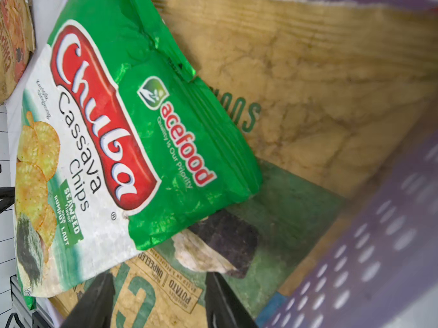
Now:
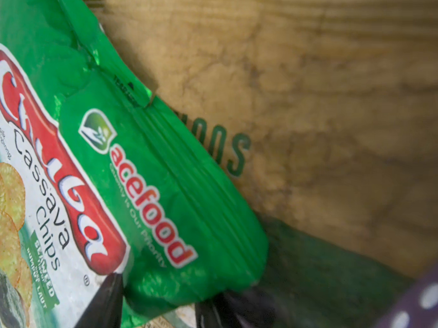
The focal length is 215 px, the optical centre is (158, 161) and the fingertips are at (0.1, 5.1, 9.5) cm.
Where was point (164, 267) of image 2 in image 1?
[190, 188]
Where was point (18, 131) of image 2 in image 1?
[65, 93]
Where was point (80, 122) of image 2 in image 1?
[140, 85]
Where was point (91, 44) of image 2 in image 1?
[153, 33]
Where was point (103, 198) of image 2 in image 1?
[144, 145]
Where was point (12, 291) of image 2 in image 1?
[33, 234]
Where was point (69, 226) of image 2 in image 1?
[102, 174]
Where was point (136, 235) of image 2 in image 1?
[171, 167]
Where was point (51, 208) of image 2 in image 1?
[86, 160]
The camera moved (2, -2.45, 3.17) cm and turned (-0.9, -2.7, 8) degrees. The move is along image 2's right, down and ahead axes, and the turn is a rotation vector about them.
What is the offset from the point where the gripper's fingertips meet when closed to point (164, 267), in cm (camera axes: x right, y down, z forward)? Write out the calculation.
Match in image 1: (190, 188)
Lens distortion: small
With the camera's turn undone = (190, 188) rotated by (0.9, 2.7, -8) degrees = (204, 179)
Parallax in y = 179 - 267 = -88 px
Pixels from centre = 179 - 161 = 18 px
Depth = (focal length × move down - pixels from centre × move ahead) / parallax = (215 × (-2.45) - 18 × 3.17) / (-88) = (-526.75 - 57.06) / (-88) = -583.81 / (-88) = 6.6 cm
Right of the camera ≈ 0.2 cm
Down from the camera ≈ 3.1 cm
Offset = (right, down, depth) - fingertips = (0.2, 3.1, 6.6) - (0.1, 5.1, 9.5) = (0.1, -2.0, -2.9) cm
Is that point where the fingertips would close? no
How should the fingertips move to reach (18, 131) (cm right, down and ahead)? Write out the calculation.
Match in image 1: (65, 93)
Lens distortion: small
With the camera's turn undone = (65, 93) rotated by (0.9, 2.7, -8) degrees = (68, 103)
Parallax in x = 68 - 18 = 50 px
Pixels from centre = 68 - 158 = -90 px
Depth = (focal length × move right - pixels from centre × move ahead) / parallax = (215 × 2 - (-90) × 3.17) / 50 = (430 - (-285.3)) / 50 = 715.3 / 50 = 14.3 cm
Right of the camera = (x - centre x) × depth / focal length = (18 - 158) × 14.3 / 215 = -9.3 cm
Down from the camera = (y - centre y) × depth / focal length = (131 - 161) × 14.3 / 215 = -2.0 cm
Offset = (right, down, depth) - fingertips = (-9.3, -2.0, 14.3) - (0.1, 5.1, 9.5) = (-9.4, -7.1, 4.8) cm
Is that point where the fingertips would close? no
